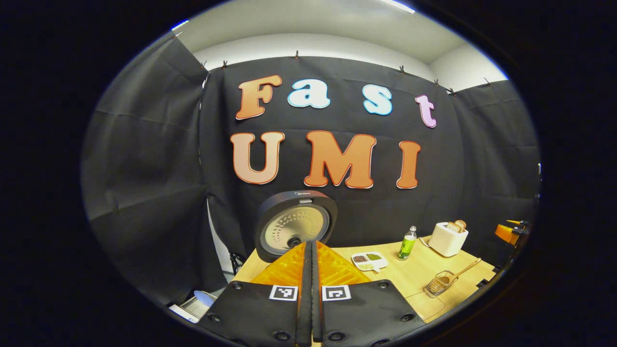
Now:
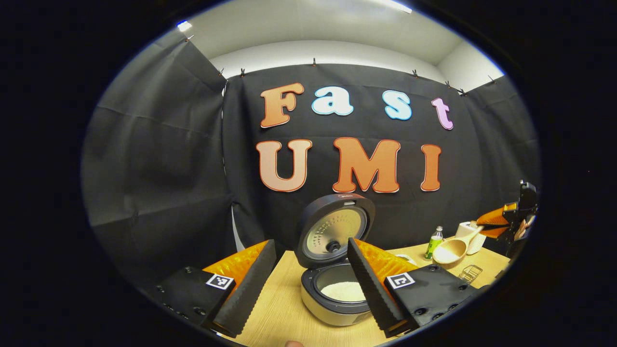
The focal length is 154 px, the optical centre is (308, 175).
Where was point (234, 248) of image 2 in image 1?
[211, 240]
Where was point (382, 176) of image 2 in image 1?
[355, 171]
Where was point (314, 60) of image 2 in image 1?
[297, 53]
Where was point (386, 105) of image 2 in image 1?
[366, 99]
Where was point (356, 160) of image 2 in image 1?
[329, 154]
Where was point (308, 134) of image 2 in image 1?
[282, 127]
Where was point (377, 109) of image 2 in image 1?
[355, 103]
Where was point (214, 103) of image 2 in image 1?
[192, 95]
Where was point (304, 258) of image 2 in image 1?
[264, 253]
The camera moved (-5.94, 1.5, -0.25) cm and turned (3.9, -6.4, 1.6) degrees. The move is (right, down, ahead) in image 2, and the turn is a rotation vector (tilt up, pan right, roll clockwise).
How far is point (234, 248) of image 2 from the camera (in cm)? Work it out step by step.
In image 1: (211, 240)
Lens distortion: too large to triangulate
Depth by eye ≈ 84.8 cm
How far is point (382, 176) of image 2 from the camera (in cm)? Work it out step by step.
In image 1: (355, 171)
Lens distortion: small
Corrected for the turn = (355, 171) rotated by (-3.9, 6.4, -1.6) degrees = (375, 180)
Shift in x = 375 - 382 = -7 px, too small to triangulate
Depth by eye ≈ 73.0 cm
